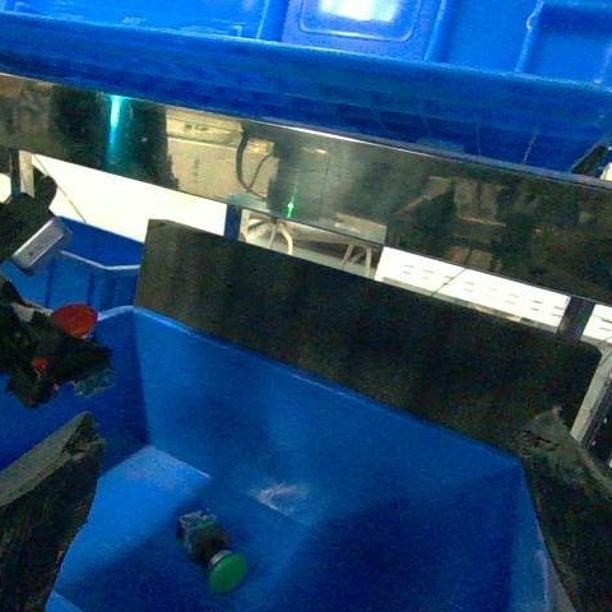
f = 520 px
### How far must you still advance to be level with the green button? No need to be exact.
20 centimeters

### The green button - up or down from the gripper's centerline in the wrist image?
Down

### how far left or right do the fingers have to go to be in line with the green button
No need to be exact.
Left: 5 centimeters

